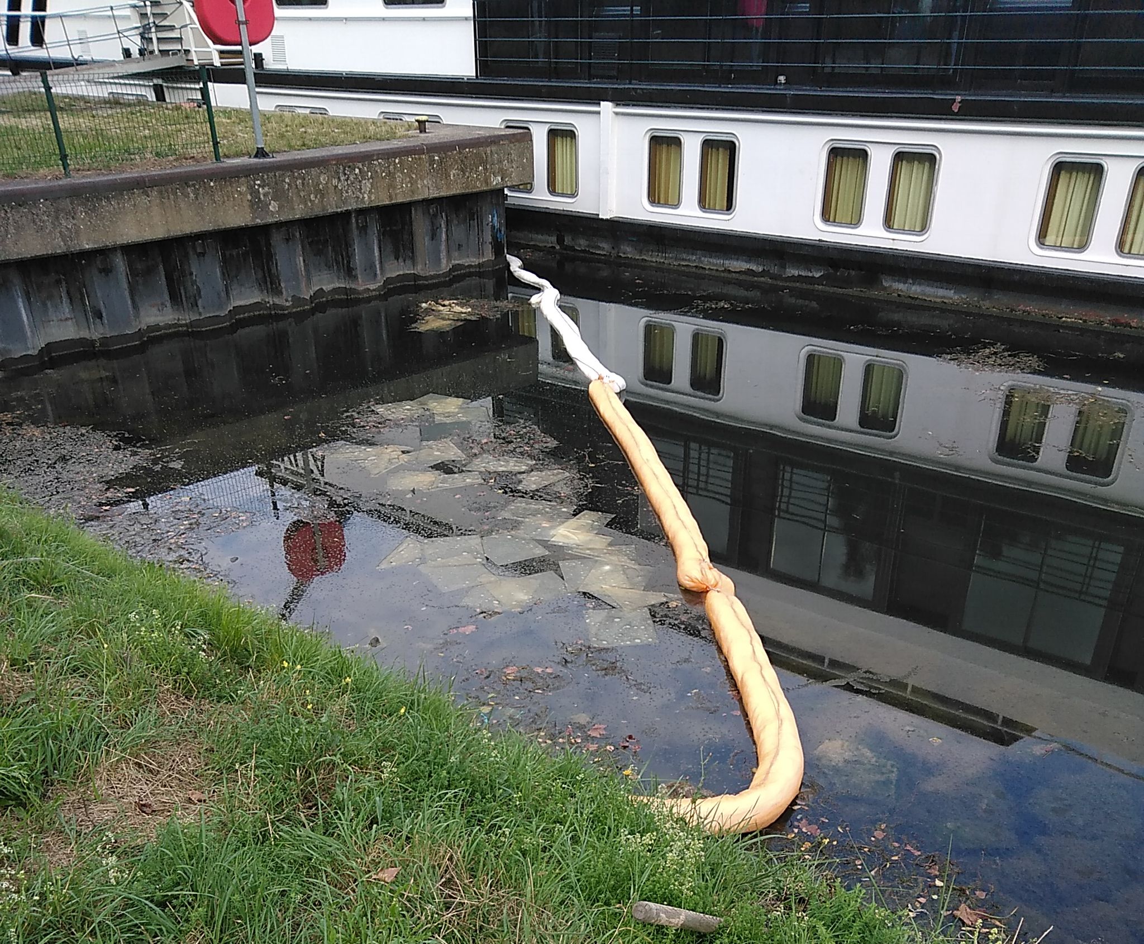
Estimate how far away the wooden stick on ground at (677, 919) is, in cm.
285.2
